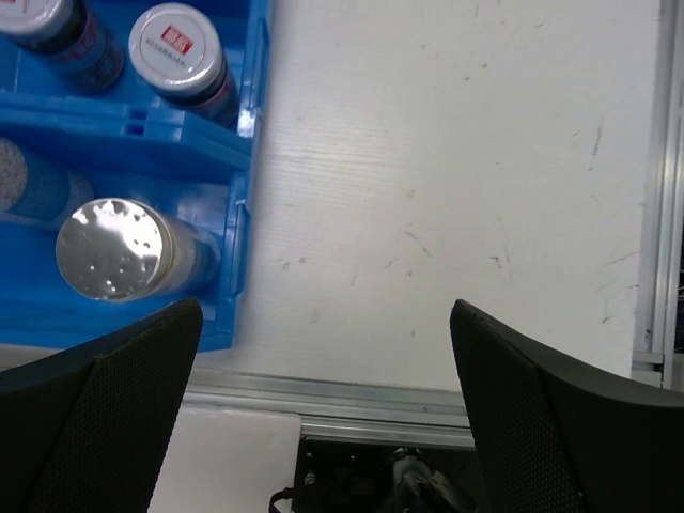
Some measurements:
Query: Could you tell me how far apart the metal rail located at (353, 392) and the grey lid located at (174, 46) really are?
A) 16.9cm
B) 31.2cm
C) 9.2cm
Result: B)
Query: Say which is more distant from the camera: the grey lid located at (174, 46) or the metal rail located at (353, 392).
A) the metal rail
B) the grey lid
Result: A)
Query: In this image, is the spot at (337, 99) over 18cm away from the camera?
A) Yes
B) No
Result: A)
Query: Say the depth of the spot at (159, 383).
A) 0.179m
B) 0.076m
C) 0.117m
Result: C)
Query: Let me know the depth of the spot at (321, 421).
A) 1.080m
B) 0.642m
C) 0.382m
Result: C)
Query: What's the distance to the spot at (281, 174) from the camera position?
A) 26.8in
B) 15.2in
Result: B)
